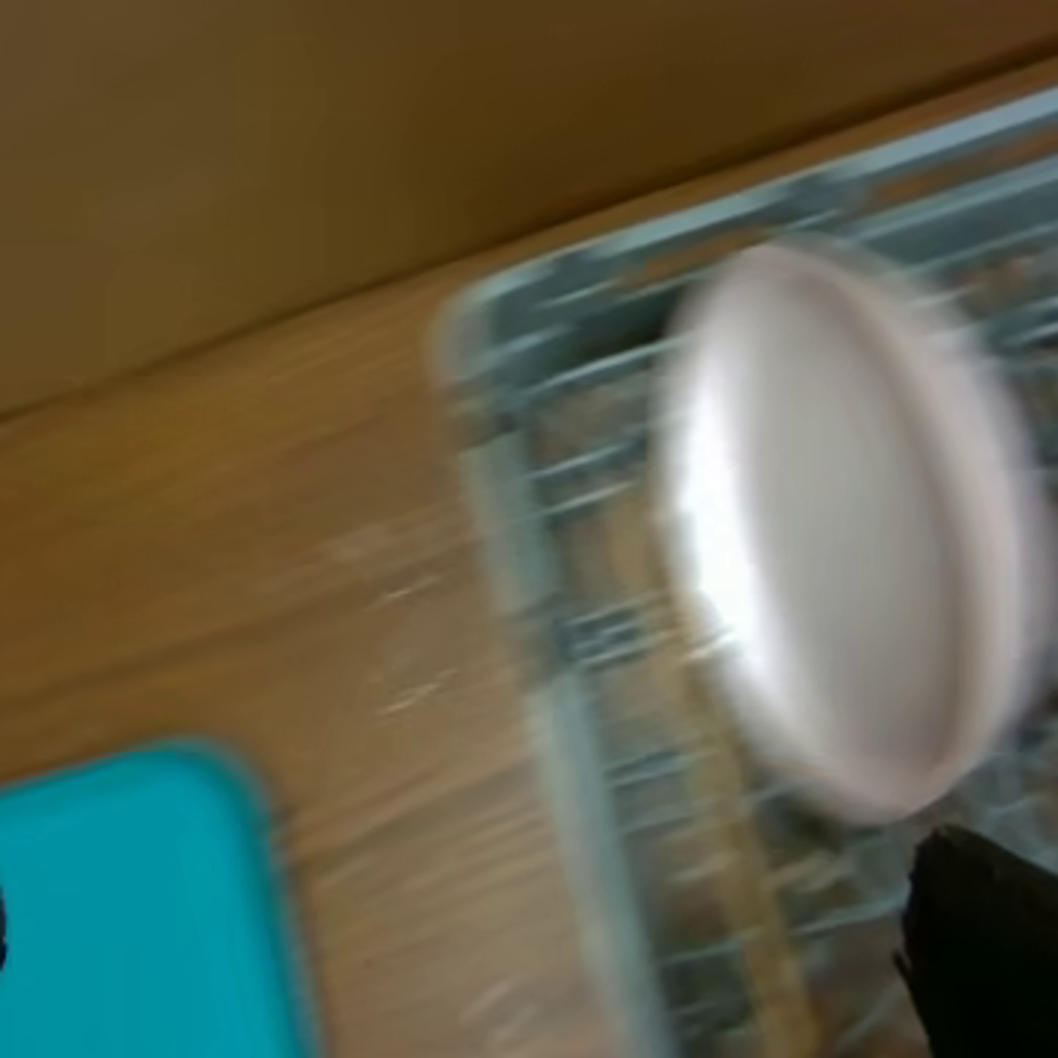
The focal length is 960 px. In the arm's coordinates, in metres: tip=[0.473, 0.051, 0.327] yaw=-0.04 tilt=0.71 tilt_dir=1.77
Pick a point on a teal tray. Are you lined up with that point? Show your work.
Teal tray: pixel (154, 956)
Where the gripper would land, going straight down: (601, 805)
Gap right in the image: about -0.214 m
Gap up in the image: about -0.074 m
Image right, in the arm's axes = (cos(yaw), sin(yaw)) = (cos(-0.04), sin(-0.04)) = (0.999, -0.040)
Image up, in the arm's axes = (-sin(yaw), cos(yaw)) = (0.040, 0.999)
Move = gap right * image right + gap up * image up = -0.214 * (0.999, -0.040) + (-0.074) * (0.040, 0.999) = (-0.217, -0.065) m
Target = tip + move = (0.473, 0.051) + (-0.217, -0.065) = (0.256, -0.014) m
Length of the move = sqrt((-0.217)^2 + (-0.065)^2) = 0.227 m
Lined up (within 0.02 m)? 0.227 >= 0.02, so no
